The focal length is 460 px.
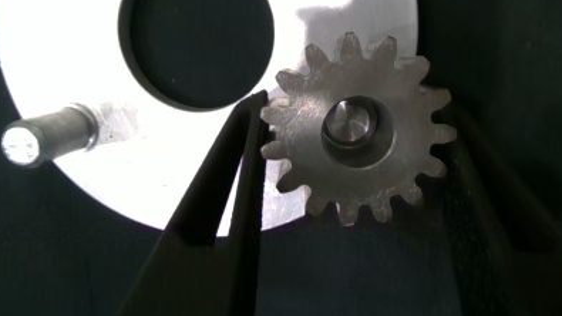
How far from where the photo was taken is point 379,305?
0.531 ft

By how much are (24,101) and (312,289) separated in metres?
0.115

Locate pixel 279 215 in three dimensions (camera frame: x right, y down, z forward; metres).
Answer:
(0.000, 0.018, 0.153)

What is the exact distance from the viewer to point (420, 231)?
0.152 meters

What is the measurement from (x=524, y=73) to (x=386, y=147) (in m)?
0.063

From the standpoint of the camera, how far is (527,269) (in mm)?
74

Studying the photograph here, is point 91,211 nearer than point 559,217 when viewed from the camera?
No

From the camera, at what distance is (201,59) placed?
14.8 centimetres

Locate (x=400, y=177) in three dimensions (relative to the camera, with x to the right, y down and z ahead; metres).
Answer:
(0.027, 0.004, 0.102)

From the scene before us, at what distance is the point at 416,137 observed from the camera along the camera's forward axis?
0.331 feet

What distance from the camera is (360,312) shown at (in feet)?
0.537

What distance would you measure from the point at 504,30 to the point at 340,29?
49mm

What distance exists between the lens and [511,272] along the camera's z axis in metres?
0.074

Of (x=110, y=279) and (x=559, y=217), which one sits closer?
(x=559, y=217)

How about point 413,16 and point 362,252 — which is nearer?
point 413,16

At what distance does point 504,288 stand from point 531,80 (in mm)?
86

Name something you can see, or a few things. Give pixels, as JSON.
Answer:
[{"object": "carrier pin", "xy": [350, 130]}]

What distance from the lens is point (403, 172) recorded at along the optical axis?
10.2 centimetres
